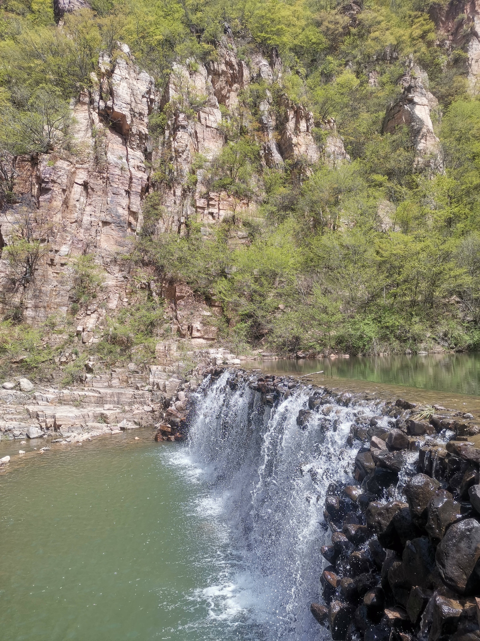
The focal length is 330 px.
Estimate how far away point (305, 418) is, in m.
5.61
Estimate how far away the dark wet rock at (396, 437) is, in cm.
356.1
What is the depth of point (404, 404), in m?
4.62
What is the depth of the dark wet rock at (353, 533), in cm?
327.3
